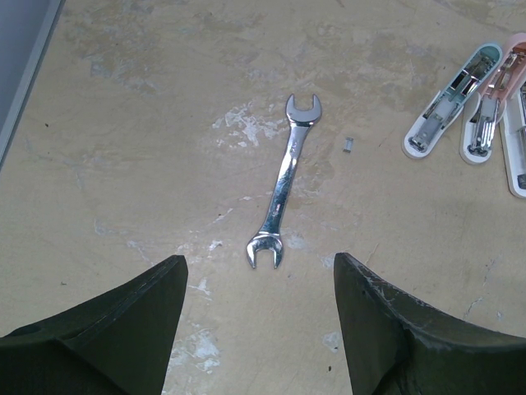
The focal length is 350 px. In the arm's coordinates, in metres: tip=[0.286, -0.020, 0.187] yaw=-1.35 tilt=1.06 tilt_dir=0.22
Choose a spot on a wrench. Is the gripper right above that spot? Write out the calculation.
Wrench: at (265, 240)
Where the gripper would land: (267, 272)
Offset right in the image: about -0.003 m
Offset up in the image: about 0.028 m
Image right, in the arm's axes = (cos(yaw), sin(yaw)) = (cos(-1.35), sin(-1.35)) = (0.219, -0.976)
Image up, in the arm's axes = (-sin(yaw), cos(yaw)) = (0.976, 0.219)
Move = offset right * image right + offset up * image up = -0.003 * (0.219, -0.976) + 0.028 * (0.976, 0.219) = (0.027, 0.009) m
Target = tip + move = (0.286, -0.020) + (0.027, 0.009) = (0.313, -0.011) m
Distance to move = sqrt(0.027^2 + 0.009^2) = 0.028 m
Lined up (within 0.02 m)? 0.028 >= 0.02, so no
